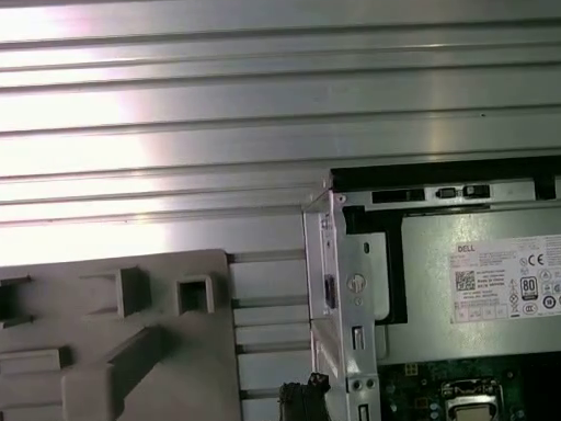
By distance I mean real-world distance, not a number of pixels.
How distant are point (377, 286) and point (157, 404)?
24.7cm

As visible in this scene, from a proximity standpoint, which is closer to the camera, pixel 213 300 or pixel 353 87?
pixel 213 300

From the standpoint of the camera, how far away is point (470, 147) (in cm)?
39.4

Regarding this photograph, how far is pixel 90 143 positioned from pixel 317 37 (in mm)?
222

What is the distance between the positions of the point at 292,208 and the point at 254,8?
18.3cm

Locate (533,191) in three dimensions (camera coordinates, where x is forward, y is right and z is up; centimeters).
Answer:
(22.2, 12.9, 1.0)

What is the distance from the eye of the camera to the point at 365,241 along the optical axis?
0.213 meters

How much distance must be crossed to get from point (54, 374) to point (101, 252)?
0.361 feet

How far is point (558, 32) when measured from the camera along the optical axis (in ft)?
1.330

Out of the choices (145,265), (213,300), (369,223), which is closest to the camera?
(369,223)

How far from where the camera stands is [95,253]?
37.4 cm

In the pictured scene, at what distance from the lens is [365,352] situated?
0.683 ft

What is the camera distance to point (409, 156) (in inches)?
15.40

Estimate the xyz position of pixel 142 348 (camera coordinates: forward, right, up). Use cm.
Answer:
(31.8, -10.3, -10.3)

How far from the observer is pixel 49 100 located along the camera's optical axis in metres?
0.385

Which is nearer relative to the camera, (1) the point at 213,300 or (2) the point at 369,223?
(2) the point at 369,223

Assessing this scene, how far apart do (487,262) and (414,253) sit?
3.9 cm

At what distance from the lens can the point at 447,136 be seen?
0.394 m

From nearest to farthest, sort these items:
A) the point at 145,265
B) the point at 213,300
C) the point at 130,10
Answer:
the point at 213,300
the point at 145,265
the point at 130,10

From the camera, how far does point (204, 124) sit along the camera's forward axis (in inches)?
15.25

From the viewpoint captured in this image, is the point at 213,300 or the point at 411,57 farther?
the point at 411,57

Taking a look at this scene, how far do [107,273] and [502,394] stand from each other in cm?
34.0

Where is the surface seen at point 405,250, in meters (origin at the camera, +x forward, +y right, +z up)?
(0.225, 0.065, -0.021)
